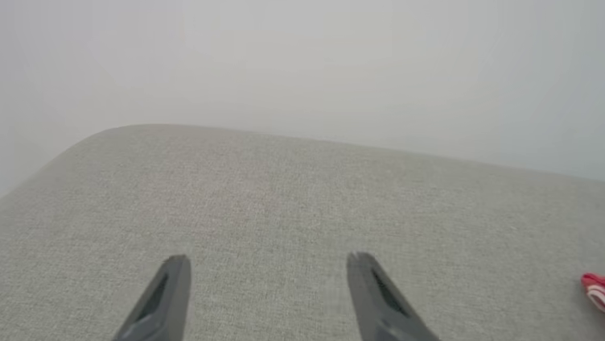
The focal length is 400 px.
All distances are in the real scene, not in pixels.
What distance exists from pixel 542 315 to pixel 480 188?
0.162m

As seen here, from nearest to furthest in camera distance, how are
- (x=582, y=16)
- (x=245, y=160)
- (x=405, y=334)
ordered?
(x=405, y=334)
(x=245, y=160)
(x=582, y=16)

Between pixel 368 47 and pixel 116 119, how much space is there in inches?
17.78

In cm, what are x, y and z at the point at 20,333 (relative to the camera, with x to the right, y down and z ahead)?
(-16.5, 9.5, 21.2)

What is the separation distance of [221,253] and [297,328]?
3.24 inches

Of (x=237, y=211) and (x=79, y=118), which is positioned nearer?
(x=237, y=211)

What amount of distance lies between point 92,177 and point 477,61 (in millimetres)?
542

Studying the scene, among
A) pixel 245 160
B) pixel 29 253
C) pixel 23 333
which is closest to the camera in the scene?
pixel 23 333

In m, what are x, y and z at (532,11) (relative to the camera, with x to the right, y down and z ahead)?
(0.310, -0.214, 0.576)

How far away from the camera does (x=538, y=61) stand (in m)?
0.608

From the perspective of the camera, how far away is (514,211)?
0.363m

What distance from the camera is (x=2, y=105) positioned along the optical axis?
2.362 ft

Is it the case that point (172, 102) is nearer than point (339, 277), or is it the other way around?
point (339, 277)

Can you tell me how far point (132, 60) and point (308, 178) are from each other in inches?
17.08

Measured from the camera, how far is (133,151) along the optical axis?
0.435 meters

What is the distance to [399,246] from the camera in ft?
0.990

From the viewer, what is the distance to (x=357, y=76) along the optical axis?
2.091 feet

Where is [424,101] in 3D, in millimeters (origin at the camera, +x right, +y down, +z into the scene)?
(189, -105, 649)

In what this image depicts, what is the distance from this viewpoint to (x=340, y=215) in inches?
13.07

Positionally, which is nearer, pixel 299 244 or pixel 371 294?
pixel 371 294

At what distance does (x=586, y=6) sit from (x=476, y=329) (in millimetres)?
528

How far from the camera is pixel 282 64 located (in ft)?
2.087

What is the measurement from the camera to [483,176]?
0.423 meters
